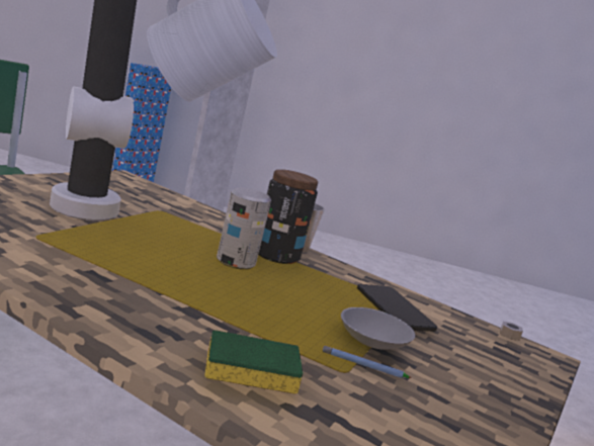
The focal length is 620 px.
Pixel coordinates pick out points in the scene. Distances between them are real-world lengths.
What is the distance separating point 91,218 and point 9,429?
2.988 ft

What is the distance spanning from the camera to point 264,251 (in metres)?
1.074

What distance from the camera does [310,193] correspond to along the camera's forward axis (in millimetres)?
1052

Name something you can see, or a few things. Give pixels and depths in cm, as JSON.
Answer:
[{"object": "jar", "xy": [287, 215], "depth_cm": 105.0}, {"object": "can", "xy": [243, 228], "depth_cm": 97.9}, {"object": "mug", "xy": [209, 38], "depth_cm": 51.3}, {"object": "sponge", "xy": [254, 362], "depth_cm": 66.9}]

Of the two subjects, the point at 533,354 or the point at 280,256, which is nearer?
the point at 533,354

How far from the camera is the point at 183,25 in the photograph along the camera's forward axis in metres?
0.518

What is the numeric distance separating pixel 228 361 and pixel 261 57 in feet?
1.053

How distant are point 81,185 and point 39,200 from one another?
9.8 centimetres

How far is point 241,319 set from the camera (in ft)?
2.704

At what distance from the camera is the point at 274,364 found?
2.215 ft

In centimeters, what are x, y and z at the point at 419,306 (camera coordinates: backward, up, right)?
(-104.6, -14.3, 20.8)

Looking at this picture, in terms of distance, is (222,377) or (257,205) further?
(257,205)

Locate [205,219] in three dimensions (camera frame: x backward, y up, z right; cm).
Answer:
(-123.0, 0.6, -18.1)

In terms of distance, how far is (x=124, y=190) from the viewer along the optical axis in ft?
4.233

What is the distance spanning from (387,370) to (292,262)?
13.99 inches

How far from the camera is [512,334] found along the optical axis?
39.35 inches

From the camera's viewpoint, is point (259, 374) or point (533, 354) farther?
point (533, 354)

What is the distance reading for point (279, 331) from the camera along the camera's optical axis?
2.681ft
